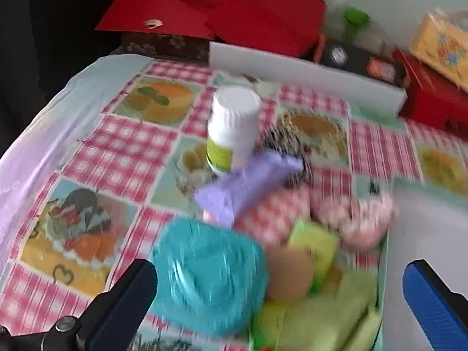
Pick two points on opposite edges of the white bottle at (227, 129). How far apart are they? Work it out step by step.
Physical span ≈ 5.7 cm
Edges: (207, 128), (258, 132)
Span in pixels = √((258 − 207)² + (132 − 128)²) = 51 px
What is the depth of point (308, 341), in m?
0.223
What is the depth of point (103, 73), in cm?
44.3
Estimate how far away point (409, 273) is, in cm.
10.1
